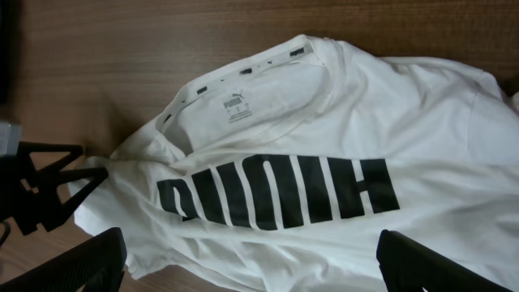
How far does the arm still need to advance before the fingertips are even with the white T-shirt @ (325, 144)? 0.164 m
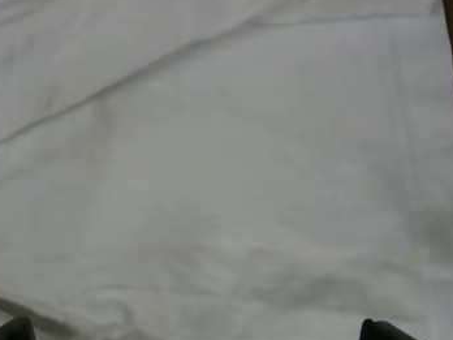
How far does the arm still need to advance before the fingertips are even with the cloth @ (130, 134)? 0.136 m
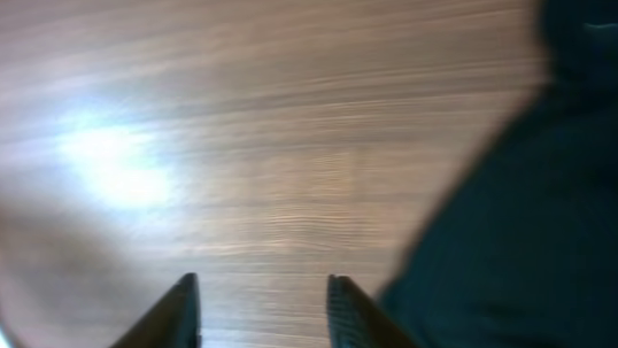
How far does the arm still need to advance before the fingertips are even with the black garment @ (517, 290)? 0.185 m
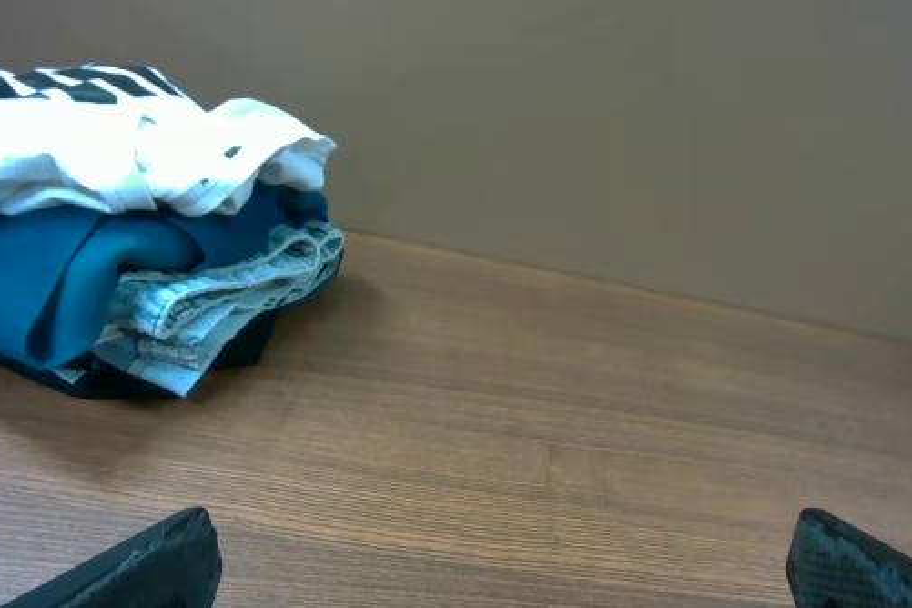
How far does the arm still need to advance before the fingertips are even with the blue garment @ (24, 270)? 0.174 m
